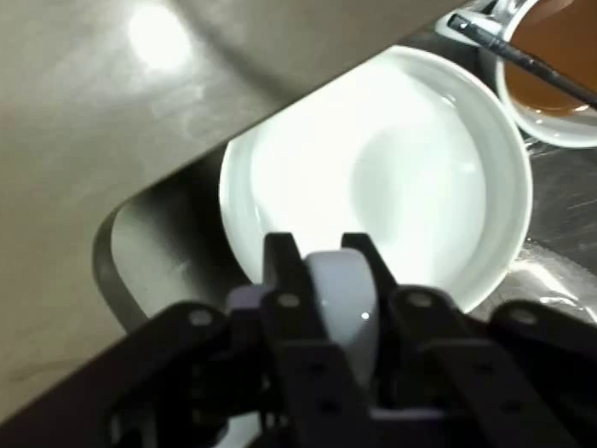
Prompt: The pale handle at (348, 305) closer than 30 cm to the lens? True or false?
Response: true

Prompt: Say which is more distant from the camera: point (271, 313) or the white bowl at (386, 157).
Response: the white bowl at (386, 157)

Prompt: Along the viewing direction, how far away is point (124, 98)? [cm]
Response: roughly 21.6 cm

